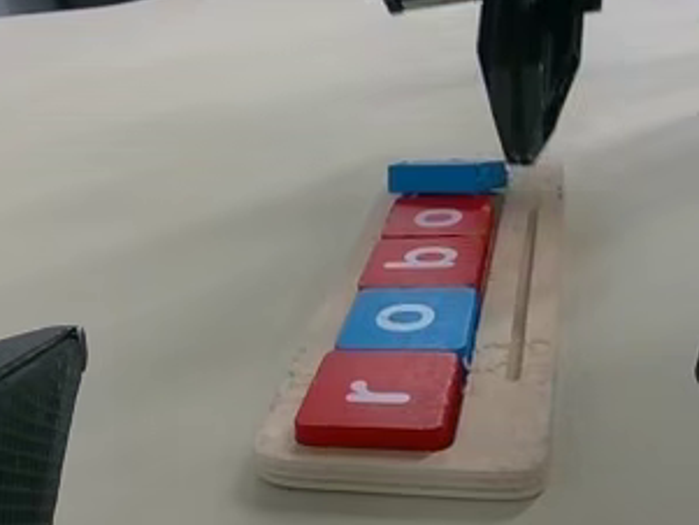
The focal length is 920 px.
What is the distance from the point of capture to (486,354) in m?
0.212

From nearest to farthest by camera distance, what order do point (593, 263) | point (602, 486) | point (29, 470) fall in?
point (29, 470) → point (602, 486) → point (593, 263)

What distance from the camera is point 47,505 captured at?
0.282 feet

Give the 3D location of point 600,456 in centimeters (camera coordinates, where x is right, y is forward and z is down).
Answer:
(5.2, 18.7, 4.0)

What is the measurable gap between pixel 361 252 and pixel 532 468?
113mm

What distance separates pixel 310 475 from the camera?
0.612 feet

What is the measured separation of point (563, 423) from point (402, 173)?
0.387 feet

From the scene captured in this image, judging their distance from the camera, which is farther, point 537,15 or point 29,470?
point 537,15

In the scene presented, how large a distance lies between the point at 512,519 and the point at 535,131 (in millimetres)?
168

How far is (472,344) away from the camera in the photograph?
8.44 inches

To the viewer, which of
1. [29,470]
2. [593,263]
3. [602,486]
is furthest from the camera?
[593,263]

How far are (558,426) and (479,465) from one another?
0.028 metres

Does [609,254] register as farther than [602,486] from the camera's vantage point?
Yes

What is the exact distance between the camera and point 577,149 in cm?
31.1

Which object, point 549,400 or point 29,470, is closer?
point 29,470

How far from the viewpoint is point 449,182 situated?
288mm

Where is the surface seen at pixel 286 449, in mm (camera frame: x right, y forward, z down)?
(-13, 191, 40)

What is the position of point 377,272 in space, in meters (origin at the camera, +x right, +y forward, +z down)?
(0.008, 0.248, 0.003)

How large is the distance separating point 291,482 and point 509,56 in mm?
175

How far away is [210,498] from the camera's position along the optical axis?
0.625 feet

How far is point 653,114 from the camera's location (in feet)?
1.094

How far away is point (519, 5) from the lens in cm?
30.0

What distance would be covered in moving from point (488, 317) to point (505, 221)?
0.058 m
